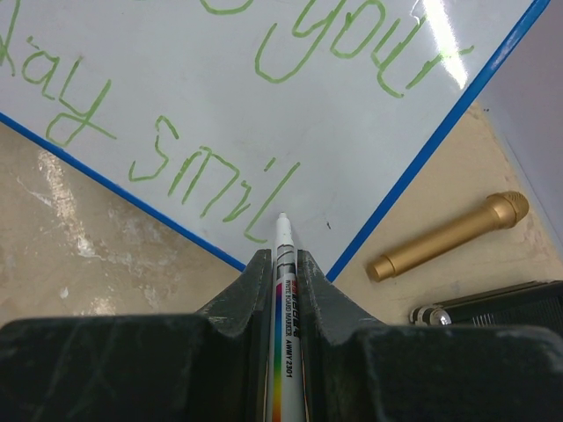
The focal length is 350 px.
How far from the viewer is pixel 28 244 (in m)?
0.344

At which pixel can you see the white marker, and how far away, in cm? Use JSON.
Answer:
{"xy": [285, 316], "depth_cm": 11.3}

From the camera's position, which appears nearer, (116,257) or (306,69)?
(306,69)

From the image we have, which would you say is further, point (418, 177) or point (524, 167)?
point (524, 167)

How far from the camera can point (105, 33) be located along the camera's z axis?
0.557 feet

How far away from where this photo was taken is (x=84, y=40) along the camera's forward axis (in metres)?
0.173

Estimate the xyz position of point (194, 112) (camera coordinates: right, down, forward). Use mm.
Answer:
(-47, -53, 175)

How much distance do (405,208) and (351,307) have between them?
0.382 m

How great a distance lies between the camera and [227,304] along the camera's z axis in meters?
0.086

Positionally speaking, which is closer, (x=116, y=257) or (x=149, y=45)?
(x=149, y=45)

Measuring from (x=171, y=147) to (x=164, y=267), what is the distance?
21.7 centimetres

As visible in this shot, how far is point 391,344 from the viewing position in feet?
0.128

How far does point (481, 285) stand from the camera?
0.448 m

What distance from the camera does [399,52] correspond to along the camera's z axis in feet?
0.496

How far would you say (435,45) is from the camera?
0.487ft

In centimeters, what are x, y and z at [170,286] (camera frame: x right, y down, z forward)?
(-12.5, 7.4, 36.6)

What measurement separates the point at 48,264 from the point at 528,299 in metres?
0.519

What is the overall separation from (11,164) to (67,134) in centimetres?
23.0
